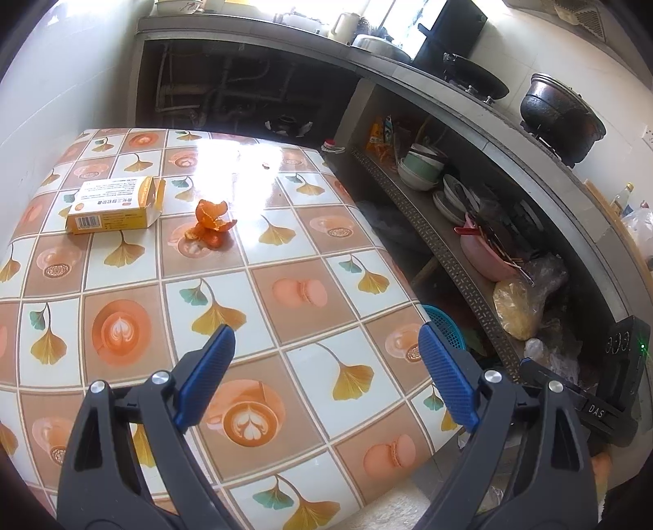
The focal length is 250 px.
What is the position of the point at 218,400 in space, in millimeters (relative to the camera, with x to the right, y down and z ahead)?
(-90, 116, 172)

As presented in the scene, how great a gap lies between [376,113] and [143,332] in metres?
1.127

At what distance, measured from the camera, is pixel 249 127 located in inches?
52.61

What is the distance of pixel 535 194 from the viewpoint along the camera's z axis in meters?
0.404

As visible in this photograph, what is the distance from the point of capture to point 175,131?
419mm

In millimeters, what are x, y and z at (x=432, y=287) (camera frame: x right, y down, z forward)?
(420, 106, 934)

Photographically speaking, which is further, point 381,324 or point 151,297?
point 381,324

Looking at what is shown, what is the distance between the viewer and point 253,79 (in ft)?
3.720

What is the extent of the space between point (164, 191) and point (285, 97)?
51.75 inches

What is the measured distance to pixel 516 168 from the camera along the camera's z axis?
434 millimetres

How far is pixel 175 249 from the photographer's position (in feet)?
0.827

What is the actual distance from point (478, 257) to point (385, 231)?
63.4 centimetres

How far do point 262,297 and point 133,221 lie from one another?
0.189 metres

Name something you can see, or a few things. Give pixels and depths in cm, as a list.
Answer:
- yellow cardboard box (114, 204): 21.6 cm
- glossy tile-patterned tabletop (286, 261): 30.2 cm

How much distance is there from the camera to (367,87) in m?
0.892

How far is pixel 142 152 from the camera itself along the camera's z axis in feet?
1.117

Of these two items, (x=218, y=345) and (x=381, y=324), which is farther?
(x=381, y=324)

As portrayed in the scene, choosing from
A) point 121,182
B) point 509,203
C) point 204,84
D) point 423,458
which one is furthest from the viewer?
point 204,84
